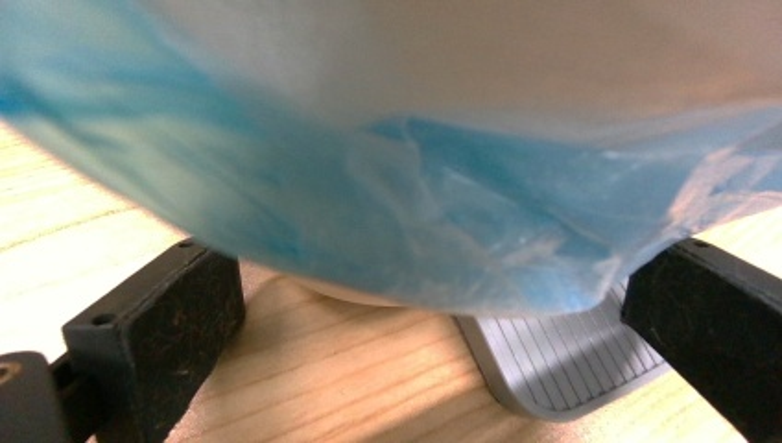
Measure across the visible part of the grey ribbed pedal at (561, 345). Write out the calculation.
Physical size ≈ 3.4 cm
Endpoints: (485, 383), (618, 319)
Apparent size = √((618 - 485)² + (383 - 319)²) = 148 px
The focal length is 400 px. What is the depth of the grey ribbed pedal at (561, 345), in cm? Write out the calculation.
Distance = focal length × physical size / apparent size = 400 × 3.4 / 148 = 9.2 cm
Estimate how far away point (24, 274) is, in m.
0.10
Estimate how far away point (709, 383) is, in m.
0.07
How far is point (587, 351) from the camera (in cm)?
9.4
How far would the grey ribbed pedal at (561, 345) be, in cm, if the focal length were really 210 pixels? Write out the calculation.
Distance = focal length × physical size / apparent size = 210 × 3.4 / 148 = 4.8 cm
